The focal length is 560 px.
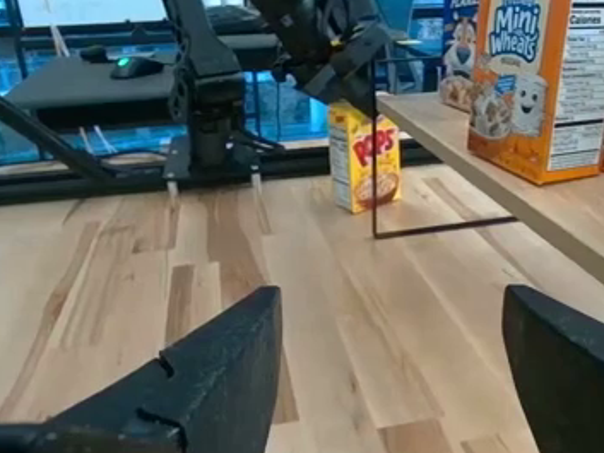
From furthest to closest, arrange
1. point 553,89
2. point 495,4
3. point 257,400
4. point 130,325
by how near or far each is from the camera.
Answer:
1. point 130,325
2. point 495,4
3. point 553,89
4. point 257,400

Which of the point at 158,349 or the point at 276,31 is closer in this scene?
the point at 158,349

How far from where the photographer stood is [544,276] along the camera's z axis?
489 millimetres

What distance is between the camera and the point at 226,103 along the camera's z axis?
721 millimetres

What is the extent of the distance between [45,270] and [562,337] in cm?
55.3

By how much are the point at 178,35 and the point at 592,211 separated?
22.74 inches

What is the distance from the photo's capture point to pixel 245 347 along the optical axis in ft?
0.264

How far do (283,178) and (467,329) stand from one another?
401 millimetres

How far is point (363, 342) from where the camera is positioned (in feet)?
1.368

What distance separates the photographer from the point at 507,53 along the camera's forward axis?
0.292 m

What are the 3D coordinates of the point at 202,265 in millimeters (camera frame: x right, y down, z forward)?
(-94, 38, 546)

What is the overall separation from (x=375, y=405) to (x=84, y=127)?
2.940ft

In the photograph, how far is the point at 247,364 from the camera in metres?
0.081

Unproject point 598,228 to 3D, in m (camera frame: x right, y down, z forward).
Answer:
(0.132, 0.001, 0.235)

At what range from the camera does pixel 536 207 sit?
26.0 centimetres

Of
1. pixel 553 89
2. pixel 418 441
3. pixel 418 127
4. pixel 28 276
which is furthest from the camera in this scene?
pixel 28 276

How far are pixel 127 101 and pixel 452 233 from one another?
0.723m

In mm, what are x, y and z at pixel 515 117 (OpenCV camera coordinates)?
(117, -60, 292)

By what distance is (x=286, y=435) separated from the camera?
0.339 meters

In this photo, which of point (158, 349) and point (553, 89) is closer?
point (553, 89)

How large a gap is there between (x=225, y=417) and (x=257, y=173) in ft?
2.235

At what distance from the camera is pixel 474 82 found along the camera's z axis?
0.325 meters

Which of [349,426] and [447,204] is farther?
[447,204]
